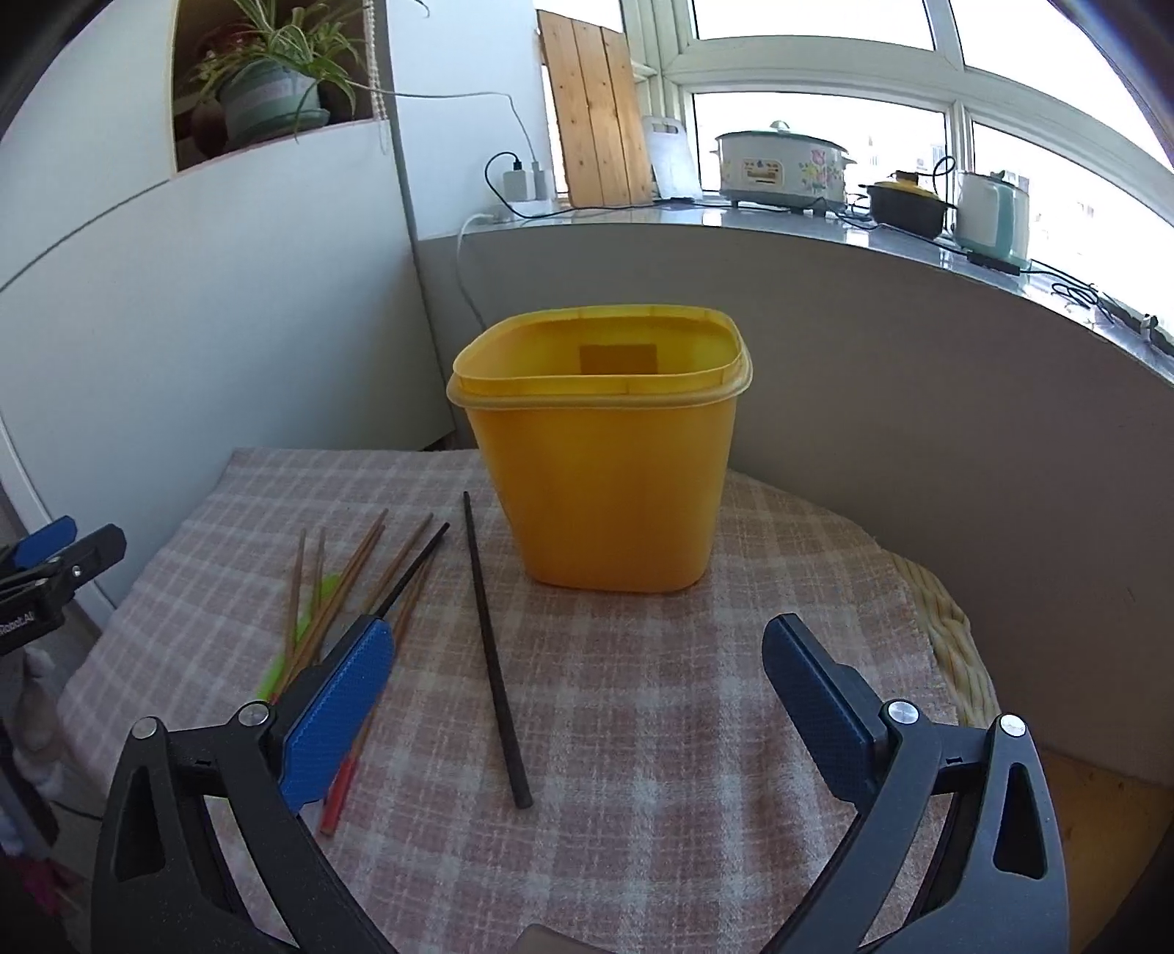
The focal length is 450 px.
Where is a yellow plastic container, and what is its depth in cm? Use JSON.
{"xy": [601, 415], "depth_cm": 18.1}
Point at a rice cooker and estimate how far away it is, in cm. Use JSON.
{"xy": [772, 166], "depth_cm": 56.4}
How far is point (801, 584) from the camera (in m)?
0.24
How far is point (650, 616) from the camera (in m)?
0.25
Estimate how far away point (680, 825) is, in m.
0.15
